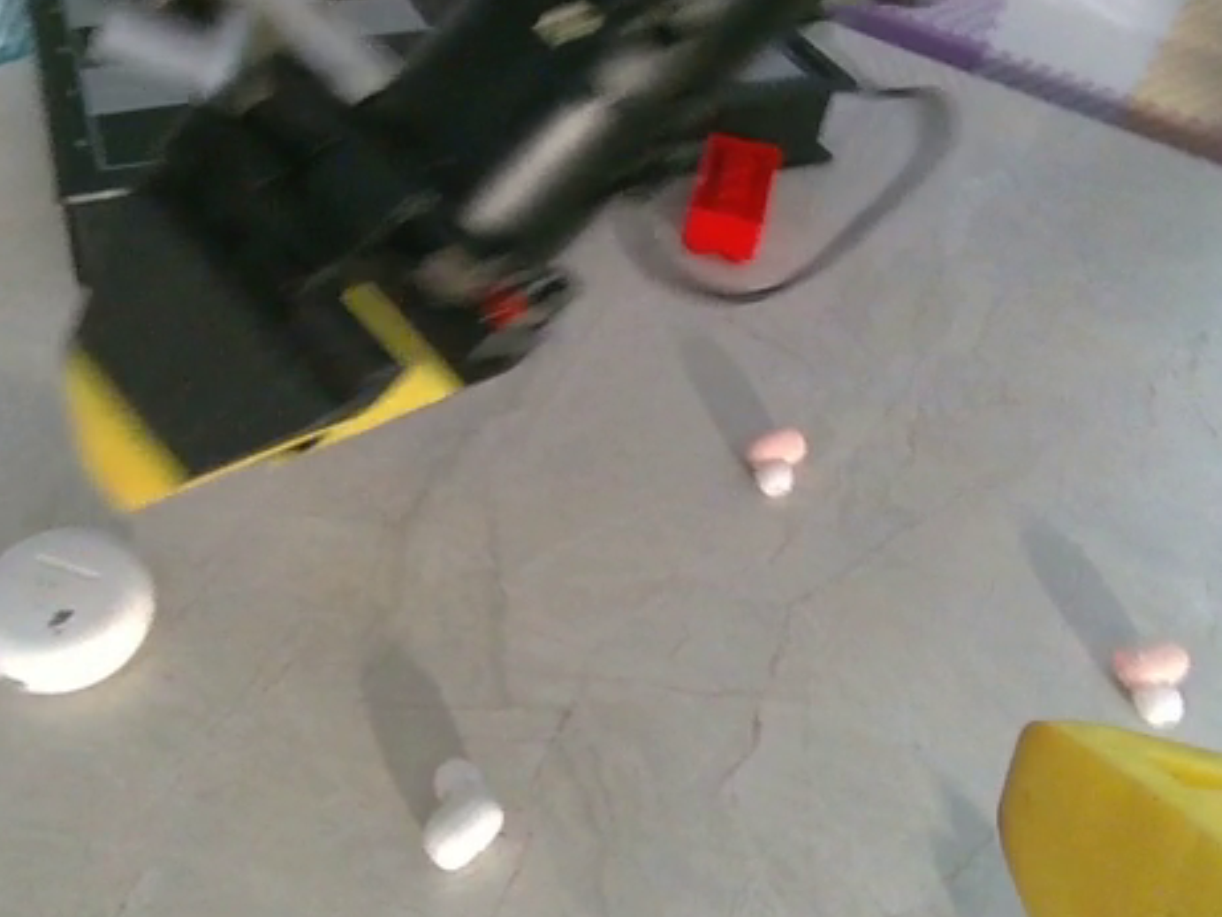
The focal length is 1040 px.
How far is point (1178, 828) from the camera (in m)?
0.07
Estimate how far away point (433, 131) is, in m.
0.21
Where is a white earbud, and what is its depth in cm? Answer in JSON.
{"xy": [465, 825], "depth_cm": 25.6}
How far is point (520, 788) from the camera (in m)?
0.28
